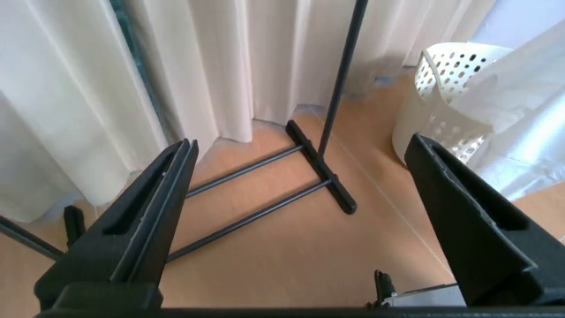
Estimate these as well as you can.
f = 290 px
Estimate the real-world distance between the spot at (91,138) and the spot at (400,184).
Approximately 94.4 centimetres
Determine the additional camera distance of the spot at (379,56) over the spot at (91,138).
Approximately 33.7 centimetres
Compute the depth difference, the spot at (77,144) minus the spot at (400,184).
Approximately -28.5 centimetres
